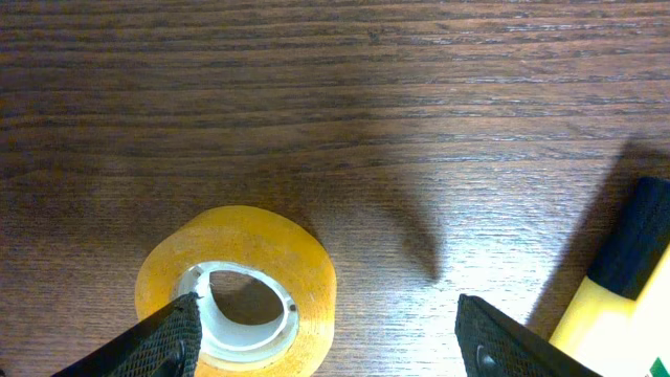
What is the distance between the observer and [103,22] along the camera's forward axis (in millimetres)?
94

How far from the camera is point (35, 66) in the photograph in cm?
9.7

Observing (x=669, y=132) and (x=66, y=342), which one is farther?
(x=66, y=342)

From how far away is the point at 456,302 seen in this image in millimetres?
110

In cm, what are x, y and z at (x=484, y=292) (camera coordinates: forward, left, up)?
(10.9, -4.9, -3.4)

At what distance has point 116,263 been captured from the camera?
111 millimetres

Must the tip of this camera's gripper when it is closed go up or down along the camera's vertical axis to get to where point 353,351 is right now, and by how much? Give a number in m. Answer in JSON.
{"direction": "down", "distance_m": 0.021}

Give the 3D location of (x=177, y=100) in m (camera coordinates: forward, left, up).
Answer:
(0.098, 0.045, 0.025)

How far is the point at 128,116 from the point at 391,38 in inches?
3.12

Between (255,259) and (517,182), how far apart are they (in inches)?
3.10

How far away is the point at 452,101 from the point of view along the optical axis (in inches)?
3.77

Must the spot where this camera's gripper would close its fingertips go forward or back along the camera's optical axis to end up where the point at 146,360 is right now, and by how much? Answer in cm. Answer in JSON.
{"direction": "back", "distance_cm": 2.8}

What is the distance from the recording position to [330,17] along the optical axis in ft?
0.301

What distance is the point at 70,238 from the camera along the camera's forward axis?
110mm

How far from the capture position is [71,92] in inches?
3.88

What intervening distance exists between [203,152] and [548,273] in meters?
0.113

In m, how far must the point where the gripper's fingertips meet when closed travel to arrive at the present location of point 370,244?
0.024

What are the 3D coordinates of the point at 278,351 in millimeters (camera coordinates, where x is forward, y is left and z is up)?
(100, 16, -49)

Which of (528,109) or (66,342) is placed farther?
(66,342)

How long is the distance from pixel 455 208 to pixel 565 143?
0.036 m

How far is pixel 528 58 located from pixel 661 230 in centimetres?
5.8

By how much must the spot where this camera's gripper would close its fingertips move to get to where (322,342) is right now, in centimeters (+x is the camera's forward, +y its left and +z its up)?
(0.3, 0.2, -1.0)

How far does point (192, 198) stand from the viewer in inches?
4.13

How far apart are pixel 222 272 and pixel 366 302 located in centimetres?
4.8
